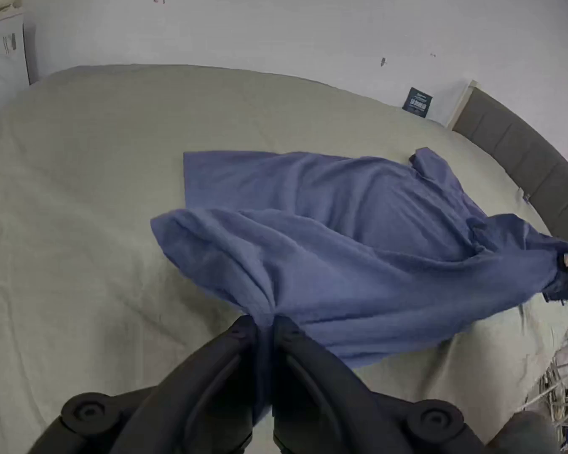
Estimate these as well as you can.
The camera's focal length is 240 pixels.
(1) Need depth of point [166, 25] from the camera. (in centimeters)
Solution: Approx. 61.7 centimeters.
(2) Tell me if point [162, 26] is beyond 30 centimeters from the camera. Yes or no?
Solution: Yes.
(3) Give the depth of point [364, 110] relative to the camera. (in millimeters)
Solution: Approx. 743 millimeters.
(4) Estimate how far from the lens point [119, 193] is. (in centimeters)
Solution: Approx. 24.0 centimeters.
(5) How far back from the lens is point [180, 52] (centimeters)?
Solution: Approx. 71.6 centimeters.
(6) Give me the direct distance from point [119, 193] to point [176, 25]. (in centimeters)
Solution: Approx. 85.3 centimeters.
